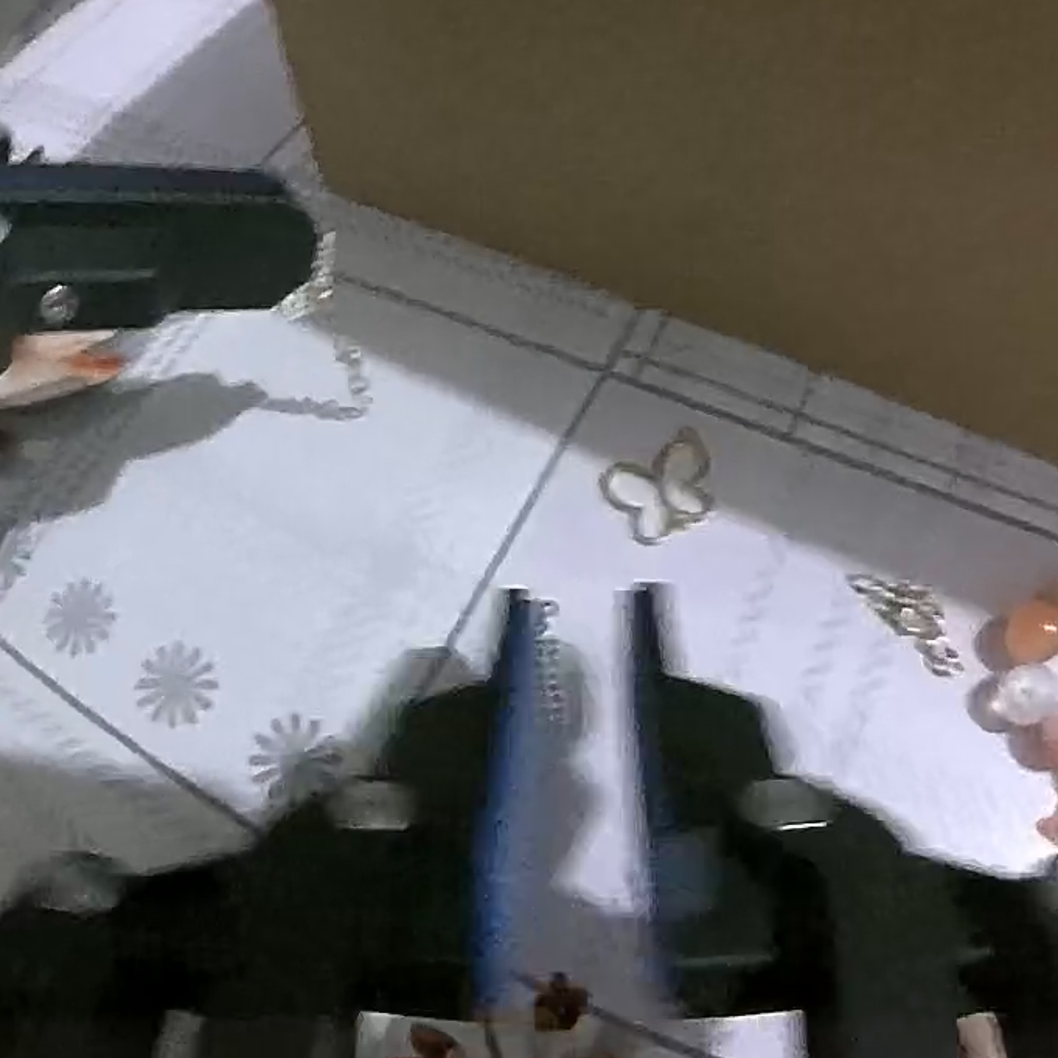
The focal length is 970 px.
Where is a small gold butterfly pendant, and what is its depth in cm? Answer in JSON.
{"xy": [662, 482], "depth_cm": 15.9}
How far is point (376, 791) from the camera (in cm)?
8.4
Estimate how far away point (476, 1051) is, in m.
0.108
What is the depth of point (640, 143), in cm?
14.3
